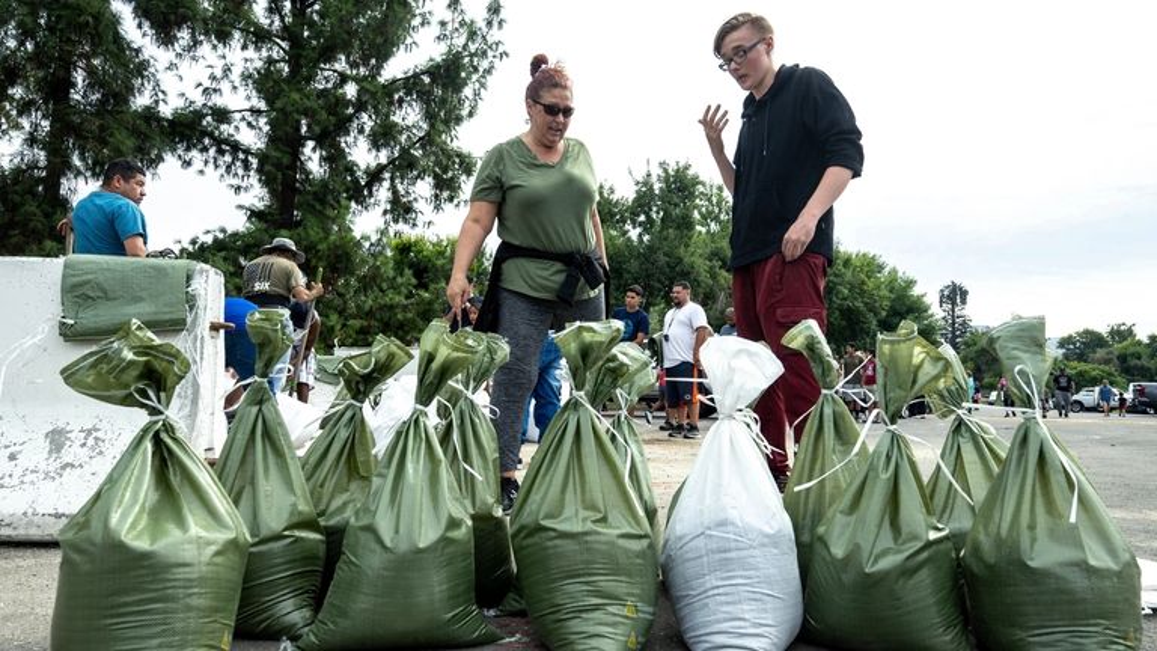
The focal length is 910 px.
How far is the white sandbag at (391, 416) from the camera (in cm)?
347.9
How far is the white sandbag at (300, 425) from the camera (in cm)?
390.4
